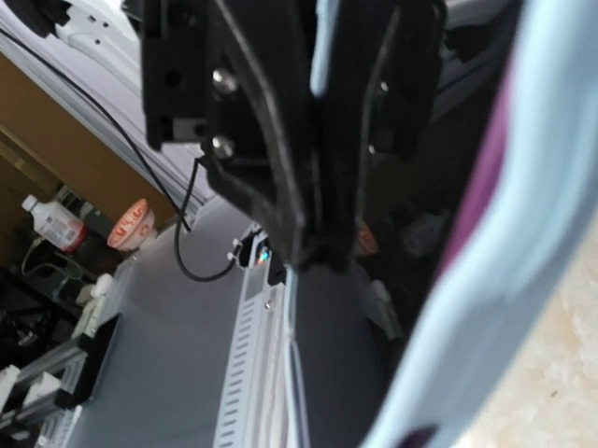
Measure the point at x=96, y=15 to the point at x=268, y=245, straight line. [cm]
roughly 32.4 centimetres
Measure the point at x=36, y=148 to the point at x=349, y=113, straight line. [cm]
roughly 165.8 centimetres
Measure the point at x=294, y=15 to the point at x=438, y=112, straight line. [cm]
roughly 44.1 centimetres
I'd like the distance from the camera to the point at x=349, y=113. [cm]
It's 9.4 centimetres away.
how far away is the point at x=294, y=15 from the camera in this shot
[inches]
Close to 4.3 inches.
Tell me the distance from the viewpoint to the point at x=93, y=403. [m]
Somewhere near 0.630 metres.
